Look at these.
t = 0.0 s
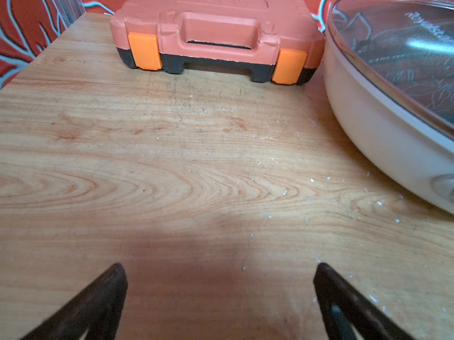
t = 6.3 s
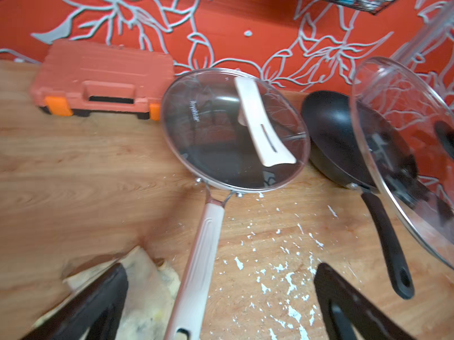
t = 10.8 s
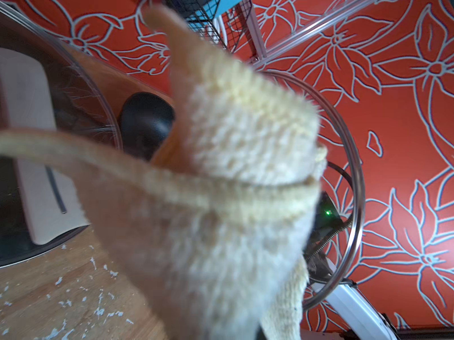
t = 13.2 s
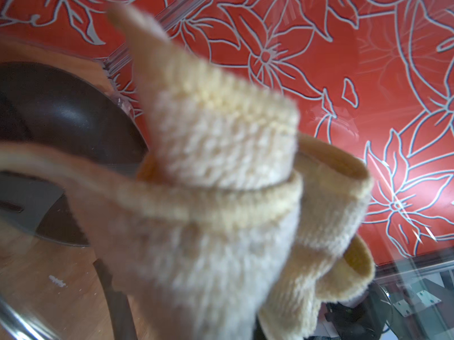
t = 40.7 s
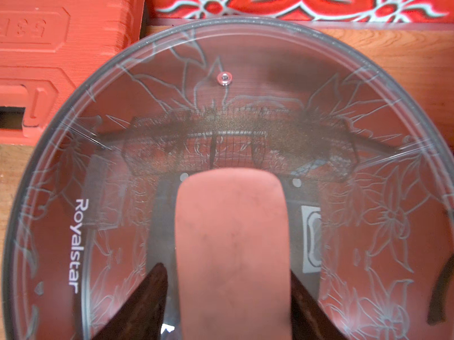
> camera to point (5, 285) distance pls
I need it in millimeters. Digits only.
122
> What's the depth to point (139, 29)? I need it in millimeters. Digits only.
222
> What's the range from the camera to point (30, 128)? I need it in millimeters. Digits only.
173
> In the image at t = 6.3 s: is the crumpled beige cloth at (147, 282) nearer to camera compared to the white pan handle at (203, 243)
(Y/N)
N
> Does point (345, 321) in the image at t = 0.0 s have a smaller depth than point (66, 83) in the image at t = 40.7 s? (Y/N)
Y
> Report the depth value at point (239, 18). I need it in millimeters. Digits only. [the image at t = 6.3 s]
480
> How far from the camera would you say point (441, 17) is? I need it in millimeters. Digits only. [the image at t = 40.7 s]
272
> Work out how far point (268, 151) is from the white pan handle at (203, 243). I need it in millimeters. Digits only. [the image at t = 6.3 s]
150
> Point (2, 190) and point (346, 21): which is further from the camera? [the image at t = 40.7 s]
point (346, 21)
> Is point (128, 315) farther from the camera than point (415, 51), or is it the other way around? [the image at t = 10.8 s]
point (415, 51)
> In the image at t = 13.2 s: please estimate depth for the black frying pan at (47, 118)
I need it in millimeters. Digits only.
333
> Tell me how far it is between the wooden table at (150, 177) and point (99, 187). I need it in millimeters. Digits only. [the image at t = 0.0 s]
43
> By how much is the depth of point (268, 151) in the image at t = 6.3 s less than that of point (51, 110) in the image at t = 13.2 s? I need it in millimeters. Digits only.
55
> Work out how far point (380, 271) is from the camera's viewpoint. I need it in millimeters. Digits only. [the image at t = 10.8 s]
661
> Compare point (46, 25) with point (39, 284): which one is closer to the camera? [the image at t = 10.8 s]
point (39, 284)
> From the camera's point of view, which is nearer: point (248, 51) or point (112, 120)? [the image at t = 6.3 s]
point (112, 120)
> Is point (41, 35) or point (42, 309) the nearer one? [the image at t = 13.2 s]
point (42, 309)
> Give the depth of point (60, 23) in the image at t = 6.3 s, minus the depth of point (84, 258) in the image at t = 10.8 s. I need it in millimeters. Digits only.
65
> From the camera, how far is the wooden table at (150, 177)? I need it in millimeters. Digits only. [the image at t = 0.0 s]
172
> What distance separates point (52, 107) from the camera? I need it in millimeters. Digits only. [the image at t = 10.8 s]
199
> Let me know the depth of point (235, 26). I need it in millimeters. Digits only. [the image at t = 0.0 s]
235
